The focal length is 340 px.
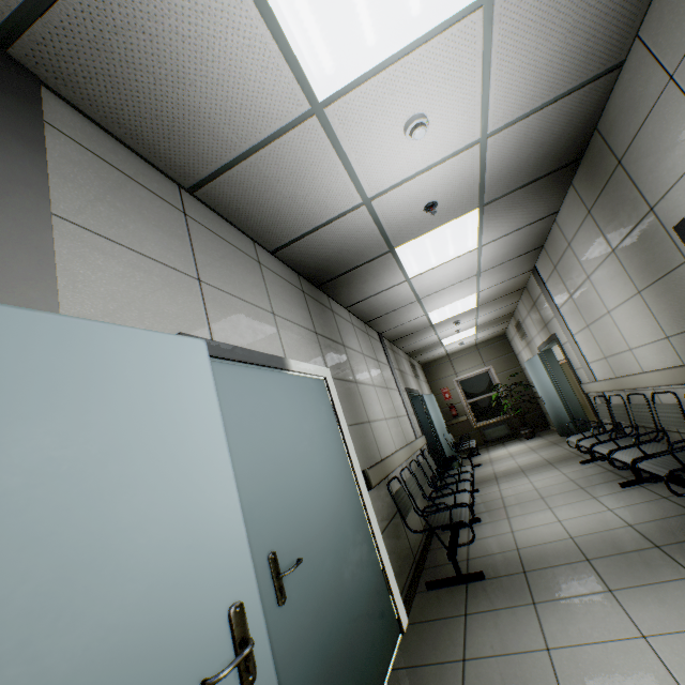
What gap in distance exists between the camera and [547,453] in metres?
7.30

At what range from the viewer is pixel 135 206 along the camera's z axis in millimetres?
1766

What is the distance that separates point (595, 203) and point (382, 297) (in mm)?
2642

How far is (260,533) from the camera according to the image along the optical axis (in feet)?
5.41

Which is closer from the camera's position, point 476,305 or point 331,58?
point 331,58

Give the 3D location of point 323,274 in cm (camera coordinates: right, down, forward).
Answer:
(-21, -77, 388)

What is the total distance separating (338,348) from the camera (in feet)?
13.2

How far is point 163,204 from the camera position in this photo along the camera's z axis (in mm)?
1987

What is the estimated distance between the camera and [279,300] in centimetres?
300

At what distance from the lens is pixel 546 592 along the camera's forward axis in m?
2.54

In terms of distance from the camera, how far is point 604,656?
6.00 feet

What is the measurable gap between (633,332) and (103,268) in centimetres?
480

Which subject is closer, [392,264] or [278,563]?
[278,563]

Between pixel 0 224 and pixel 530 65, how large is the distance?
9.46ft

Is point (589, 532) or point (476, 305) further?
point (476, 305)

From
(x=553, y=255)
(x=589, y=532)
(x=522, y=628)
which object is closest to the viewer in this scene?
(x=522, y=628)

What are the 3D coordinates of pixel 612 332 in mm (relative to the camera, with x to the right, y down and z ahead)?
(3320, -125, 4207)

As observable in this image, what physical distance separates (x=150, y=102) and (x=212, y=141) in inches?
13.9

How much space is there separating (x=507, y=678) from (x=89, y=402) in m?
2.52

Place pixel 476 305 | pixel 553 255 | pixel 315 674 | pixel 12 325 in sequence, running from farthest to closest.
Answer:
pixel 476 305
pixel 553 255
pixel 315 674
pixel 12 325

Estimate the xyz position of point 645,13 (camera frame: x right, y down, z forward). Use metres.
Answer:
(1.86, -2.02, 2.10)

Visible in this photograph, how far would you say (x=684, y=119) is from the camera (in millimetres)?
2148

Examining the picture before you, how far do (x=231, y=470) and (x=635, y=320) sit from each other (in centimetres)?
427
